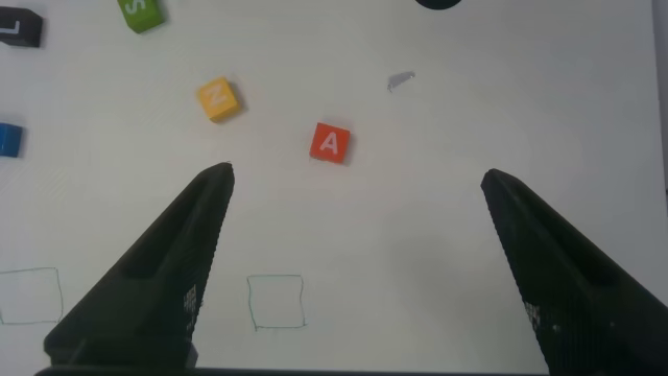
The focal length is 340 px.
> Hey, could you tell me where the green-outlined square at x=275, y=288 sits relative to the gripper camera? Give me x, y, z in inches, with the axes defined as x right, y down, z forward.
(-2.0, 3.5, 12.2)
